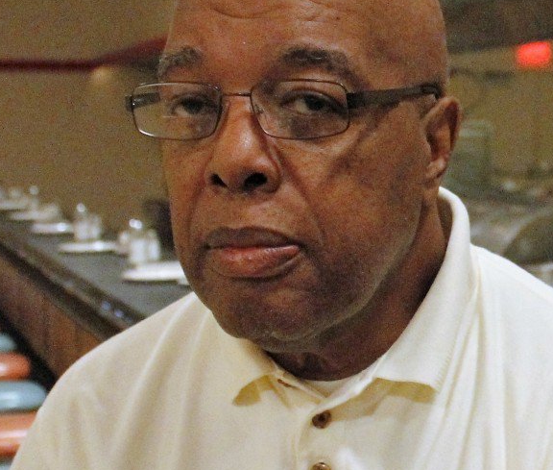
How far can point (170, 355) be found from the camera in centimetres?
127

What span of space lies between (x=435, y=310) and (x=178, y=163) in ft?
0.93

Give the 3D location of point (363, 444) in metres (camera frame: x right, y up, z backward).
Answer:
(0.08, -0.20, -1.12)

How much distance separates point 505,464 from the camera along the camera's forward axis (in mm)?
1060

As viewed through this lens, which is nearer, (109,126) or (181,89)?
(181,89)

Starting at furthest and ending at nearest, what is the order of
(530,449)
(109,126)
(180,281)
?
(109,126) > (180,281) > (530,449)

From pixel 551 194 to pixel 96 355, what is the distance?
20.7 ft

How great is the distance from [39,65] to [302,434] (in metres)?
11.7

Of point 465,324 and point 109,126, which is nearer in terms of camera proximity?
point 465,324

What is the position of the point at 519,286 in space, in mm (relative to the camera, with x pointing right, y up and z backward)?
(245, -52, -1180)

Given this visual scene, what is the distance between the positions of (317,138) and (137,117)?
30 cm

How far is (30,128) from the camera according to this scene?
12487mm

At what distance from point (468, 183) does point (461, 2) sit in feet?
4.19

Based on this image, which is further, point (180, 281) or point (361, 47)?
point (180, 281)

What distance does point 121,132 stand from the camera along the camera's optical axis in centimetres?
1264

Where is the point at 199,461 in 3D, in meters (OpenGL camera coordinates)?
(-0.08, -0.23, -1.19)

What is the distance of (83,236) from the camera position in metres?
6.14

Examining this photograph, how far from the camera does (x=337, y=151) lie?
1.06 metres

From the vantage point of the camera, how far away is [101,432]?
48.9 inches

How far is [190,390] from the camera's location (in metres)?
1.22

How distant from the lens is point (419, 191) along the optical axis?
1124mm

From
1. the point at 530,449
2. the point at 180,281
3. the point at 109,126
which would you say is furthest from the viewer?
the point at 109,126

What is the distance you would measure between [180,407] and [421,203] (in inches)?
12.7
